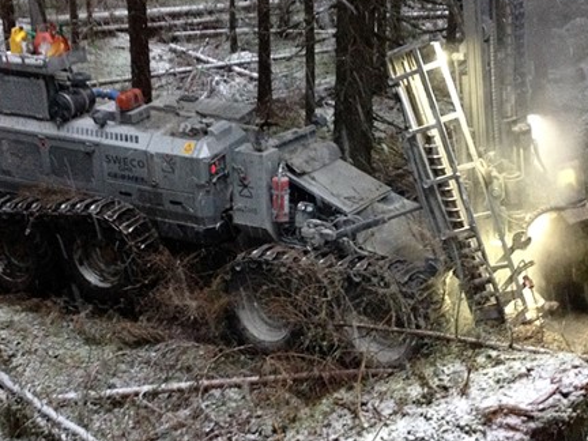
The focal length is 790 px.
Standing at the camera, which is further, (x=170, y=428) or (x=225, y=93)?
(x=225, y=93)

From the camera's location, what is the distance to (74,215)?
8.81 metres

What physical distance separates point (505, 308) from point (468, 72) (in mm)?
2258

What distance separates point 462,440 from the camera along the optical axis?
565 centimetres

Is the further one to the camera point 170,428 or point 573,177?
point 573,177

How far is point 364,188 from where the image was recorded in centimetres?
871

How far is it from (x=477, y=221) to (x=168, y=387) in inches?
129

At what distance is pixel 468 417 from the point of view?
19.2ft

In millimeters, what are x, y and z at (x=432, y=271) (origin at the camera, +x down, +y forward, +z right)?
(484, 7471, 1309)

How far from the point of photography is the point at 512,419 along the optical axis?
18.7 ft

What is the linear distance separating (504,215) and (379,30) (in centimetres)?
655

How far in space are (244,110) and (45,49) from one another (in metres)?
2.38

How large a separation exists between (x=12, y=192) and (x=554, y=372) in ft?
22.7

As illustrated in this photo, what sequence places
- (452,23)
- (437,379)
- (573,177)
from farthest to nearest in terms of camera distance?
(452,23)
(573,177)
(437,379)

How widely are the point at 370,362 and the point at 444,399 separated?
1.19 m

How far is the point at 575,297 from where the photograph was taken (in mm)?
9176

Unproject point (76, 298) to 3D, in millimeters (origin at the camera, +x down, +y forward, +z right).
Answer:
(911, 9468, -2529)

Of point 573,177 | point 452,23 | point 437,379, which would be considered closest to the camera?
point 437,379

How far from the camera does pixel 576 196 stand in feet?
26.5

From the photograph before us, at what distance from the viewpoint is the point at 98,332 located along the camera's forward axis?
8.67m

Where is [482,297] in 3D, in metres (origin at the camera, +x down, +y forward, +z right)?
(0.72, 7.31, 1.75)

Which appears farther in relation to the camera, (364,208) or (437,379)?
(364,208)

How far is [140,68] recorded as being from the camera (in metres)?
13.5
